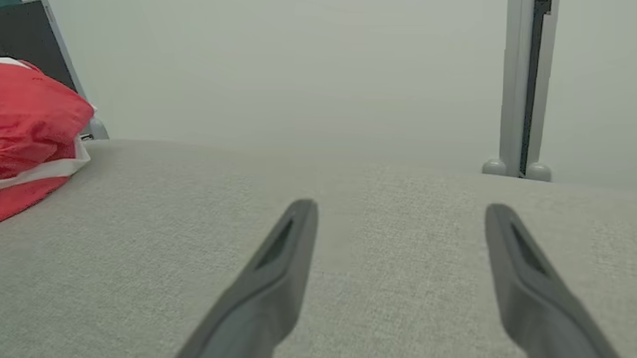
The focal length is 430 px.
<question>As seen in the photo, which lies farther from the camera: point (502, 261) or point (402, 189)? Tell me briefly.</question>
<answer>Looks like point (402, 189).</answer>
<question>please estimate depth for point (41, 237)
Answer in centimetres. Answer in a sentence.</question>
<answer>The depth is 40.5 cm.</answer>
<question>Work out how far point (41, 237) is from point (38, 35). Answer in centimetres. Answer in a sentence.</question>
<answer>My estimate is 199.8 cm.</answer>
<question>What's nearer the camera in this picture, point (141, 314) or point (38, 35)? Tell me briefly.</question>
<answer>Point (141, 314), I think.</answer>
